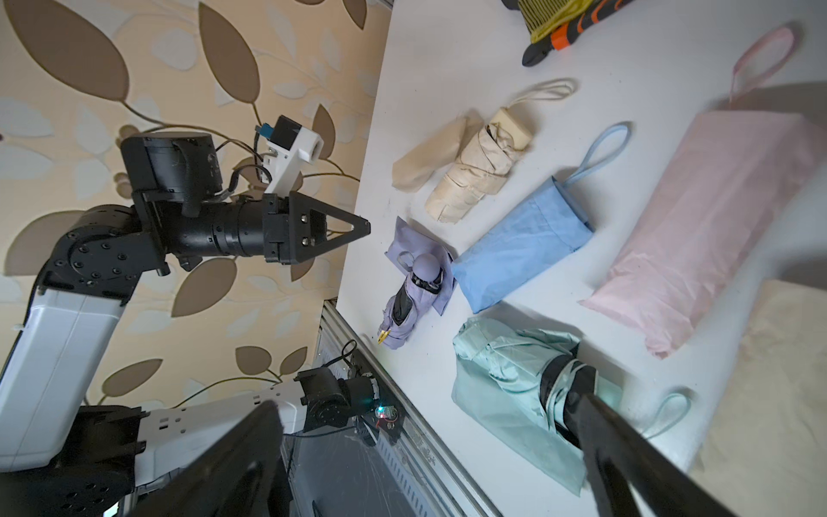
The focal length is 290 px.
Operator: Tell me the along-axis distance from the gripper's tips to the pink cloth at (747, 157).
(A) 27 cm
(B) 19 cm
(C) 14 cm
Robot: (C)
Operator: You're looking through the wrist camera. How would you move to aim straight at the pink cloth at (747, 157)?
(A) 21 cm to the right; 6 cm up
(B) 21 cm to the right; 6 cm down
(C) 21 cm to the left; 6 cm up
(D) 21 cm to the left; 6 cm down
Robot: (A)
